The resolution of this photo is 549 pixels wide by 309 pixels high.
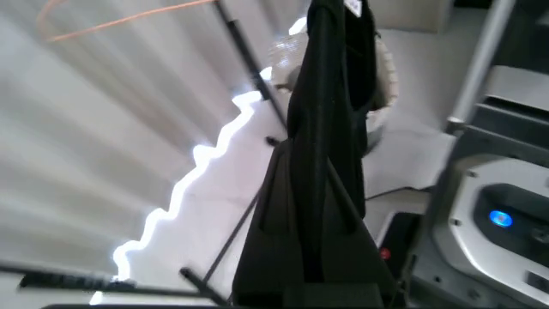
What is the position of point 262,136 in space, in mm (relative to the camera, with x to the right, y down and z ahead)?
(-46, -97, 1387)

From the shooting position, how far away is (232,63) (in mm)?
1373

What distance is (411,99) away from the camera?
1.264 m

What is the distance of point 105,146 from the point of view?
1.036 metres

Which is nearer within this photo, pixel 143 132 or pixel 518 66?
pixel 518 66

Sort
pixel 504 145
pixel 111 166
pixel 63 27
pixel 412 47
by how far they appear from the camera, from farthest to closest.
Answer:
pixel 412 47 → pixel 111 166 → pixel 63 27 → pixel 504 145

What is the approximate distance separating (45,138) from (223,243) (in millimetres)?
729

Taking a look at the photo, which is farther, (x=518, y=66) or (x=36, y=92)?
(x=36, y=92)

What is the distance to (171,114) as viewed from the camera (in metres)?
1.222

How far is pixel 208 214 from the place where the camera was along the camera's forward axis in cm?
125.7

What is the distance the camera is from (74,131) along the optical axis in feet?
3.049

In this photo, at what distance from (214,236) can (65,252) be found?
556mm

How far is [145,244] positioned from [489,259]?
130.2 centimetres

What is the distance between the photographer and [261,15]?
4.531ft

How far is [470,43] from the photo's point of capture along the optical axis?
1.318 meters

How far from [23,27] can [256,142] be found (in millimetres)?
911

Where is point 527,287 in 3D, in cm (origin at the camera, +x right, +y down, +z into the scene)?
(23.9, 12.3, 25.6)

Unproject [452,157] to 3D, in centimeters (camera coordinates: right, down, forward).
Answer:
(23.0, 0.2, 35.1)

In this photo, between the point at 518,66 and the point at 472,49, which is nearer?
the point at 518,66

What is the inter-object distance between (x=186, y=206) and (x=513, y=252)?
121.4cm

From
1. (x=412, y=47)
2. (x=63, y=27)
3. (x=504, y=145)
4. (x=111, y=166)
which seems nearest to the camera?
(x=504, y=145)

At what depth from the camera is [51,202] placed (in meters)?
0.955

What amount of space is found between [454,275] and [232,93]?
1.304m
